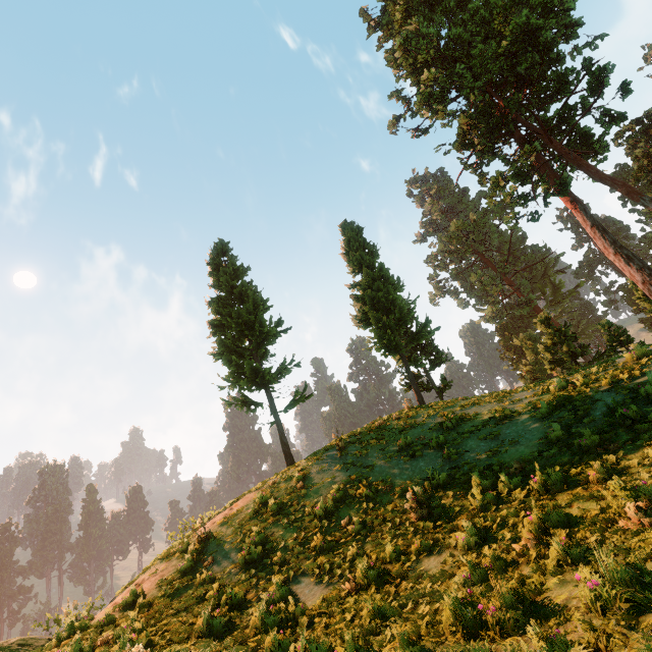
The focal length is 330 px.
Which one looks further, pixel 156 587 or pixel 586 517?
pixel 156 587

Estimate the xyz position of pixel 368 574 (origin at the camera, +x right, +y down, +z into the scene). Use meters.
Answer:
(0.83, 4.88, 6.41)

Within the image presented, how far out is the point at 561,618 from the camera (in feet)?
10.3

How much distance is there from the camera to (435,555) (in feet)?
21.5

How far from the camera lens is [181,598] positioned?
8.60m

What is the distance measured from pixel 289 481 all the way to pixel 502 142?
32450mm

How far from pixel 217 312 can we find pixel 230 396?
5233 mm

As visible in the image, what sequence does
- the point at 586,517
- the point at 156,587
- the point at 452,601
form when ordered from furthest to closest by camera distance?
the point at 156,587, the point at 586,517, the point at 452,601

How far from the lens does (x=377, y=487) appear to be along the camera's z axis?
10930 millimetres

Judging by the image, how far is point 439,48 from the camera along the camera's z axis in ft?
92.4

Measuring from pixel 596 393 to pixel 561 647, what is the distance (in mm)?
9334

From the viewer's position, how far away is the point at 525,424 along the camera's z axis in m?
10.4

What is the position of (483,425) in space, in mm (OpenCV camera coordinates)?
(5647, 3563, 11695)

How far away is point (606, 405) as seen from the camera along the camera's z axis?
7.85m

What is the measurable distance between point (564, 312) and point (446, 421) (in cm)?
7013

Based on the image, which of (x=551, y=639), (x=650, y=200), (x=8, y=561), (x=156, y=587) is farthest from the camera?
(x=8, y=561)

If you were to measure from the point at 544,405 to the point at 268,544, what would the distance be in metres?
9.60

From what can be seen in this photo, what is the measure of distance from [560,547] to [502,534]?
1.71 meters

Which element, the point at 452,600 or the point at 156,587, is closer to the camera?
the point at 452,600

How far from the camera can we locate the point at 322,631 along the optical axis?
5.41 m

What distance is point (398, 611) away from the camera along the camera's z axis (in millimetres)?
4902

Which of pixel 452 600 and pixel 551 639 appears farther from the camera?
pixel 452 600

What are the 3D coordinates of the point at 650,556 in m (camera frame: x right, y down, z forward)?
(3.47, 2.47, 3.49)
